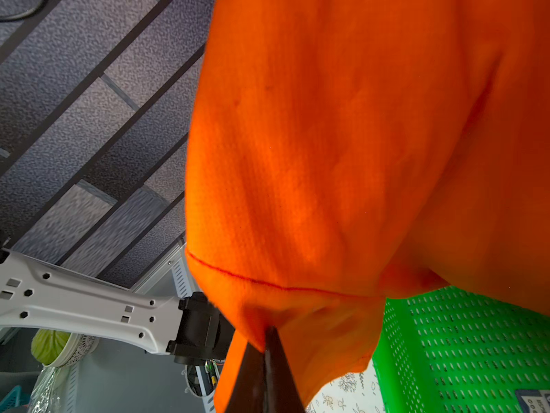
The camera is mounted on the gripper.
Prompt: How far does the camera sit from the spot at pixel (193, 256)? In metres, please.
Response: 0.076m.

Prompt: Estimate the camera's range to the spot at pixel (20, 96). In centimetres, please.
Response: 34.0cm.

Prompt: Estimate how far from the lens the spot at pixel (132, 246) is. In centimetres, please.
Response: 57.2cm.

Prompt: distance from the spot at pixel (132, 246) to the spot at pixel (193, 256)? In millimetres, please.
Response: 606mm.

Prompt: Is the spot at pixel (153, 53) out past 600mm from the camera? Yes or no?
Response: No.

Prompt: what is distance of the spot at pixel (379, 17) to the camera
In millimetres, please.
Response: 64mm.

